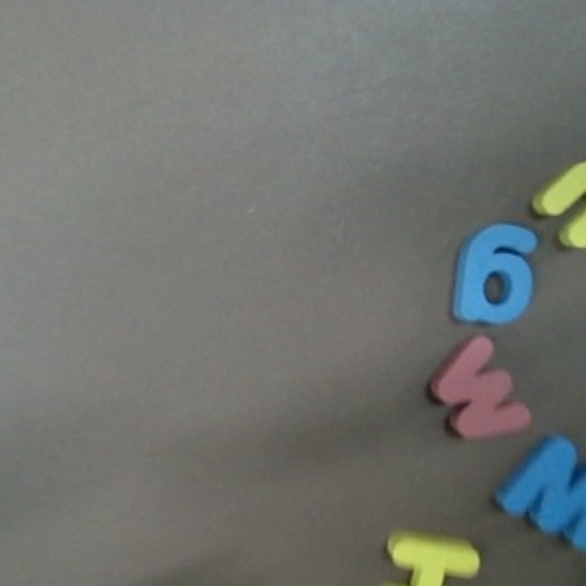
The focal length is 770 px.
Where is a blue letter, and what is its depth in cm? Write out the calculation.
Pixel: (565, 495)
Endpoints: (540, 530), (575, 463)
Apparent size = √((575 − 540)² + (530 − 463)²) = 76 px
Actual size ≈ 2.6 cm
Distance = focal length × actual size ÷ apparent size = 770 × 2.6 ÷ 76 = 26.3 cm
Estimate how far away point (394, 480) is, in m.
0.270
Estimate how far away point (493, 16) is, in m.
0.246
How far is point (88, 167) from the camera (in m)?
0.248
